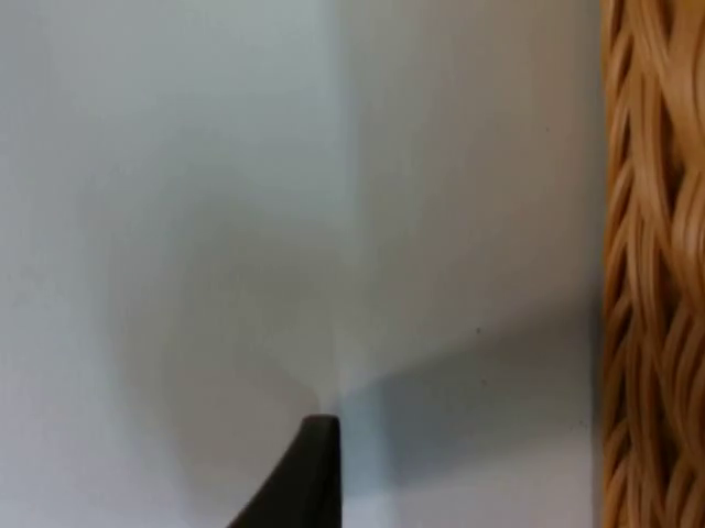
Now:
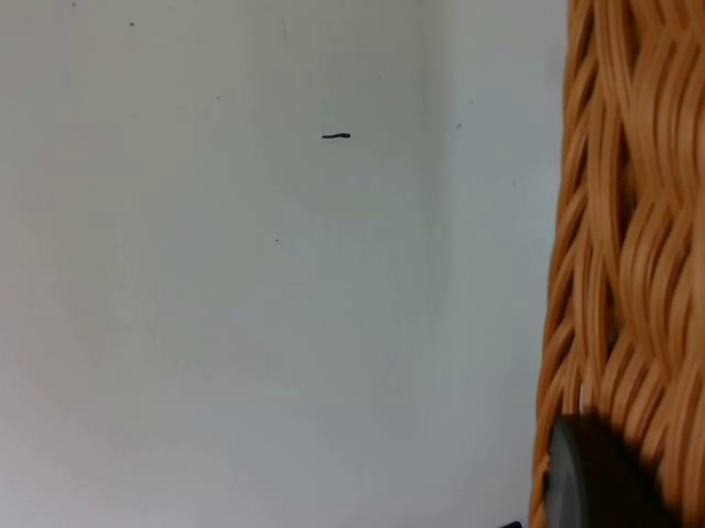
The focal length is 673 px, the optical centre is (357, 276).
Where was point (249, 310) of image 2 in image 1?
out of view
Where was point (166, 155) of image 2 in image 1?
out of view
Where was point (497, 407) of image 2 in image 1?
out of view
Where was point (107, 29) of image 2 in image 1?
out of view
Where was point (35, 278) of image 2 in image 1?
out of view
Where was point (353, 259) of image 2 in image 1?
out of view
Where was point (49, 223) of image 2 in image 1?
out of view
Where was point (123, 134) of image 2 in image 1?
out of view
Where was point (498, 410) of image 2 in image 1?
out of view
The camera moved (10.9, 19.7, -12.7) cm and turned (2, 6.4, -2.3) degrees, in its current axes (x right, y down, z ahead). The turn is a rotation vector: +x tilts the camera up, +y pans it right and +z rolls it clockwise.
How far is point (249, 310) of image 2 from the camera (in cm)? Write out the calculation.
Same point in image 1: out of view, so can't triangulate
Depth ≈ 31.9 cm
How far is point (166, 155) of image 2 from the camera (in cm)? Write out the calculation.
Same point in image 1: out of view, so can't triangulate
Depth ≈ 29.2 cm
